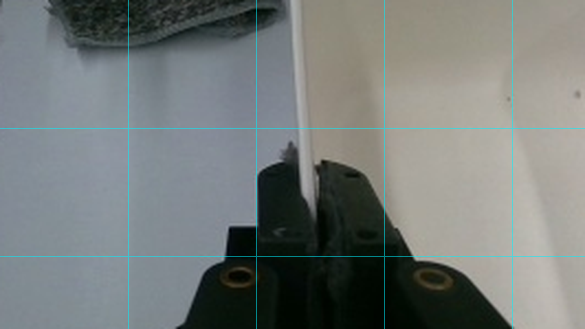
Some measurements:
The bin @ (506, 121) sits 25 centimetres from the camera.
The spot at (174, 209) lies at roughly 24 centimetres from the camera.
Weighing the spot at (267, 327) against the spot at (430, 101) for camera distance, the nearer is the spot at (267, 327).
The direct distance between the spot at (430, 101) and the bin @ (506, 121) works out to 4 centimetres.
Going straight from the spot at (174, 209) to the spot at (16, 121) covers 11 centimetres.
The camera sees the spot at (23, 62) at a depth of 27 centimetres.
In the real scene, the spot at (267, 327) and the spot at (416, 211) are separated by 18 centimetres, point to point.
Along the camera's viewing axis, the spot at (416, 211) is 23 centimetres out.
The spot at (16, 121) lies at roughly 25 centimetres from the camera.
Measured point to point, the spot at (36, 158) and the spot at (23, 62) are 6 centimetres apart.
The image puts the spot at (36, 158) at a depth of 25 centimetres.
